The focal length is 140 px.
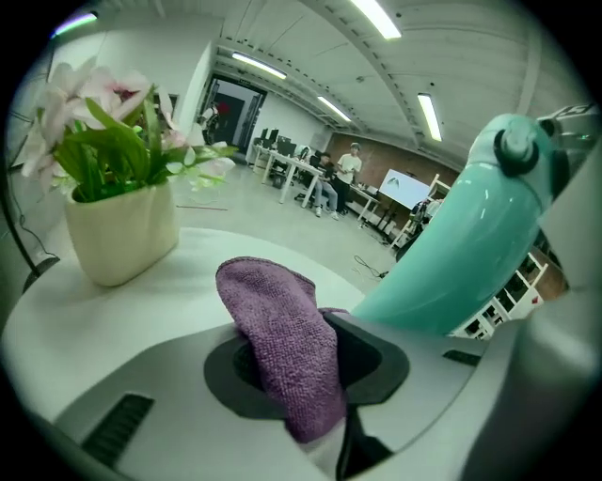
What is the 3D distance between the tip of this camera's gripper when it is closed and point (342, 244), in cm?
211.9

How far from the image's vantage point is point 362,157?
13.799ft

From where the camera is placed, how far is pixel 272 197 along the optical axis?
2.607 meters

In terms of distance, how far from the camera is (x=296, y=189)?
12.902 ft

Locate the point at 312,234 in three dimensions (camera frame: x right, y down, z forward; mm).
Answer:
(129, -110, 2009)

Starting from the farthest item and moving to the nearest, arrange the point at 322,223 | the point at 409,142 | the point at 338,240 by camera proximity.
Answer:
the point at 409,142
the point at 322,223
the point at 338,240

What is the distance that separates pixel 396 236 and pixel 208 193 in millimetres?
4215

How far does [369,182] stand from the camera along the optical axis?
410.0 centimetres

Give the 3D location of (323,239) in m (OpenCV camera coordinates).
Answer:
(0.280, -0.044, 2.031)

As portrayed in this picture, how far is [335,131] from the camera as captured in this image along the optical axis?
15.784 ft

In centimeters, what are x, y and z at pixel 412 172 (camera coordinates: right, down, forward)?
(298.7, -192.5, 312.0)

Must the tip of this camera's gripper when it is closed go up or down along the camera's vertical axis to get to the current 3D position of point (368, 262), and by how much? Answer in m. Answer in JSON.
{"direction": "down", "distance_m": 0.252}

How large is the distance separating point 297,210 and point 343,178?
1525 mm

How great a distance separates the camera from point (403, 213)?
3264 mm

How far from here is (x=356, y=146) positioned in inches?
106.73

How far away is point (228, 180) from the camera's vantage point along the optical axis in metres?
2.446

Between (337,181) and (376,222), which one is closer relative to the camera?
(337,181)

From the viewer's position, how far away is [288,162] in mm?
2193

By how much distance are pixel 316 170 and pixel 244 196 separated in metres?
1.345

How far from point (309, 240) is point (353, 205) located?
11.381ft

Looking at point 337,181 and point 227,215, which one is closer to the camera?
point 227,215

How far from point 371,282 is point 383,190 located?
9.910 ft

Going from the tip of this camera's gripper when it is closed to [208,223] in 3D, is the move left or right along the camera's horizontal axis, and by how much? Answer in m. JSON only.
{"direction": "left", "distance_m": 0.960}

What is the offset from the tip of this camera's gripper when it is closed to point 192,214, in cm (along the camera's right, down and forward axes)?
(-116.7, -34.1, 113.9)

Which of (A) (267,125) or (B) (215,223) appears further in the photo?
(A) (267,125)

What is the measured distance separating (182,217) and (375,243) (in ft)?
10.697

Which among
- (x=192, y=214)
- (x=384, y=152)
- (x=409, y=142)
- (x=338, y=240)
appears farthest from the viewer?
(x=384, y=152)
